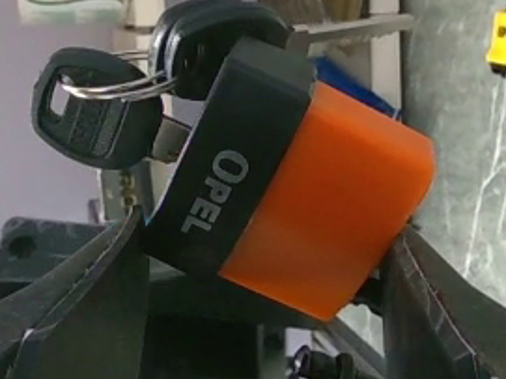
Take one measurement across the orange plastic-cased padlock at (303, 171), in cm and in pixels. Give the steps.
Real size ≈ 4.0 cm
Edges: (246, 286), (342, 94)
Apparent size = √((342 − 246)² + (286 − 94)²) = 215 px
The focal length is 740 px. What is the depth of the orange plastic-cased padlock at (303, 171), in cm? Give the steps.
Depth = focal length × real size / apparent size = 740 × 4.0 / 215 = 13.8 cm
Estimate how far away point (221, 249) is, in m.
0.135
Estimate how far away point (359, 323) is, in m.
0.820
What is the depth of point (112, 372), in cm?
10.7
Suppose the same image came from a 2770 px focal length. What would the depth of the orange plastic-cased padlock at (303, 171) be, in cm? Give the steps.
Depth = focal length × real size / apparent size = 2770 × 4.0 / 215 = 51.5 cm
